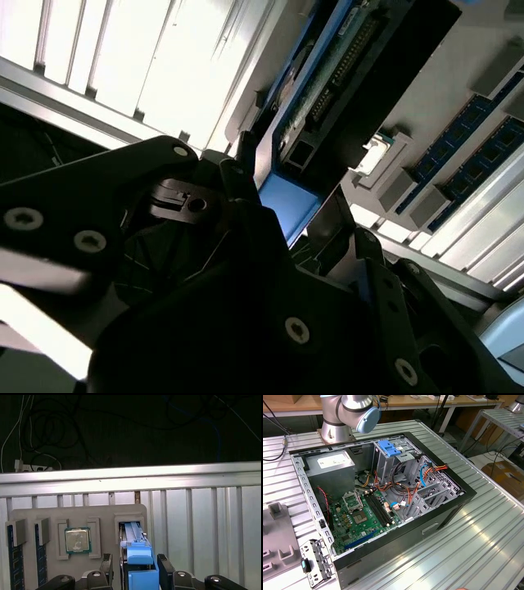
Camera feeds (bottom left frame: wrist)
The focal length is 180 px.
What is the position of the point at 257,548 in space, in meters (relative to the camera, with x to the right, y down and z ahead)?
(0.201, 0.088, 0.287)

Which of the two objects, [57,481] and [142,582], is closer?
[142,582]

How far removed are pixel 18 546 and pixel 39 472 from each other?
0.114m

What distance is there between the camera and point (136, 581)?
0.118 meters

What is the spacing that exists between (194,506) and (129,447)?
0.870 meters

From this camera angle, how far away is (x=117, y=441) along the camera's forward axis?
1088mm

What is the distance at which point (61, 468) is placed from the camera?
3.548 feet

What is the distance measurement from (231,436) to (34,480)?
1.199 metres

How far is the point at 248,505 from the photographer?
284 mm

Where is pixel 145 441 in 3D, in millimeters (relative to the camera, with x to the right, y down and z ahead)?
(92, -311, 1095)

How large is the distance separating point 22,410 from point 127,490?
115.3cm

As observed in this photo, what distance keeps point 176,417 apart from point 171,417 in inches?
1.21

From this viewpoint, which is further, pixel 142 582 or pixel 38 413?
pixel 38 413

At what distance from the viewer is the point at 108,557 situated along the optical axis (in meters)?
0.138

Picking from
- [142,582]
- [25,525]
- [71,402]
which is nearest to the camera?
[142,582]

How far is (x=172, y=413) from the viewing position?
1.097 meters

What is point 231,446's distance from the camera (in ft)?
3.691

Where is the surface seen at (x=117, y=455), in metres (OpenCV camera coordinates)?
(-0.079, -0.225, 1.090)

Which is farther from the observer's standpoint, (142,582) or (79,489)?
(79,489)

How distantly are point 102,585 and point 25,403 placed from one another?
4.301 ft

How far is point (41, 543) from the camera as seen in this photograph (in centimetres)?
24.1

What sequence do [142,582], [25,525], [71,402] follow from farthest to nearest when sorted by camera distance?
[71,402]
[25,525]
[142,582]

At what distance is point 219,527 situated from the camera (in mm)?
283
